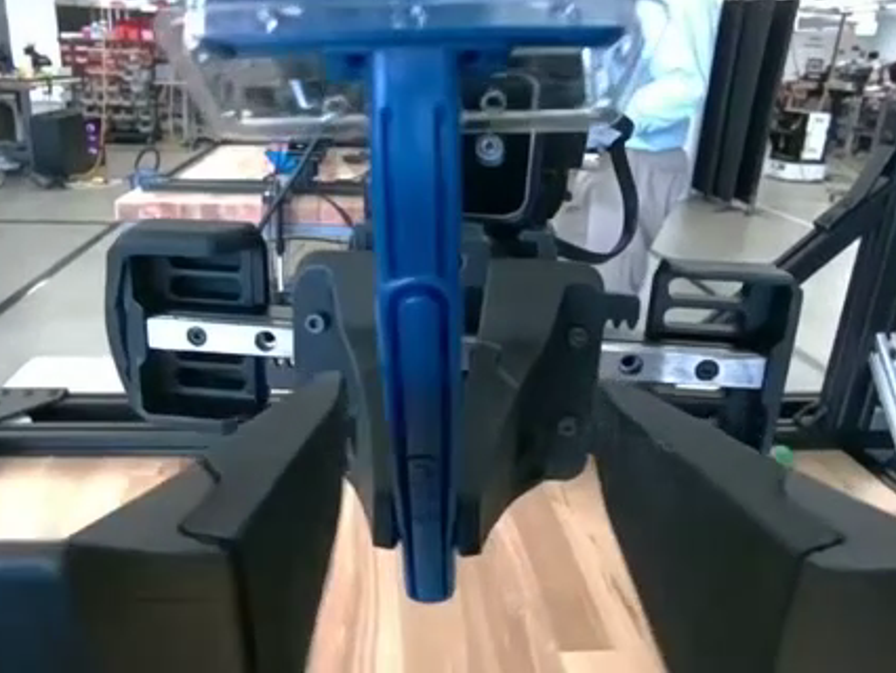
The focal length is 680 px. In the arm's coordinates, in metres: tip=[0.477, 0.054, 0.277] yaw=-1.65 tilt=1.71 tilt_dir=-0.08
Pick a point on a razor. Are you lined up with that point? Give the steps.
Razor: pixel (411, 337)
Spot straight below the gripper: (469, 516)
Error right in the image ≈ -0.010 m
Error up in the image ≈ -0.021 m (measured parallel to the ground, though from here the point appears above the landing spot)
Image right, in the arm's axes = (cos(yaw), sin(yaw)) = (cos(-1.65), sin(-1.65)) = (-0.079, -0.997)
Image up, in the arm's axes = (-sin(yaw), cos(yaw)) = (0.997, -0.079)
Move = error right × image right + error up × image up = -0.010 × (-0.079, -0.997) + (-0.021) × (0.997, -0.079) = (-0.020, 0.012) m
New position = tip + move = (0.477, 0.054) + (-0.020, 0.012) = (0.457, 0.066) m
Length of the move = √((-0.020)² + 0.012²) = 0.023 m
Lined up (within 0.02 m)? 0.023 ≥ 0.02, so no
